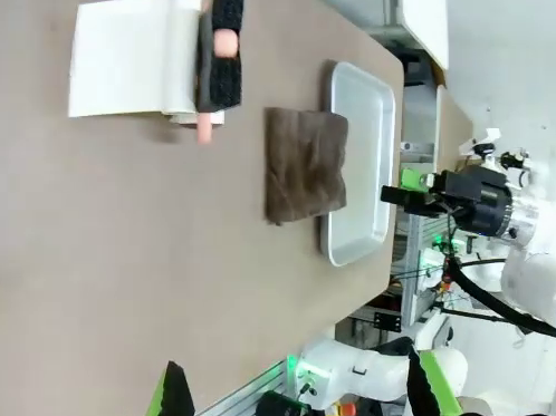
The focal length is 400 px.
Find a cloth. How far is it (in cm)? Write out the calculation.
Pixel: (305, 139)
Opposite edges: (307, 112), (307, 216)
Size in pixels = 216 − 112 = 104 px
Real size ≈ 15.2 cm
Depth = focal length × real size / size in pixels = 400 × 15.2 / 104 = 58.5 cm
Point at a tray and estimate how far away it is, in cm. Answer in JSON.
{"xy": [354, 231], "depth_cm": 80.9}
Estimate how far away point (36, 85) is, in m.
0.248
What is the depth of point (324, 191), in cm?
59.8
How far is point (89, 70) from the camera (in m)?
0.272
